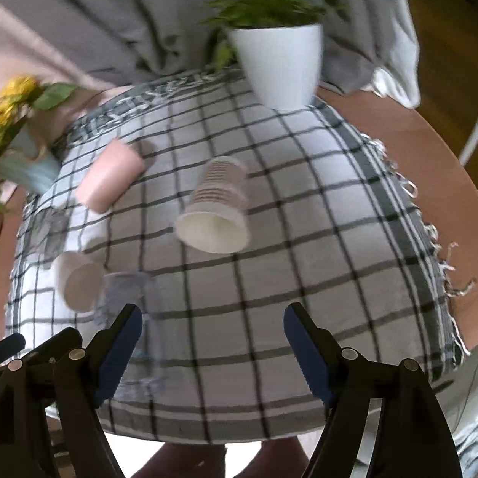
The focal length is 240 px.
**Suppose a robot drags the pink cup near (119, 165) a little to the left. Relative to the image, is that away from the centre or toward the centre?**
Away from the centre.

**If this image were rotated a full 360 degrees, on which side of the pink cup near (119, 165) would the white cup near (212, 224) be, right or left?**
Right.

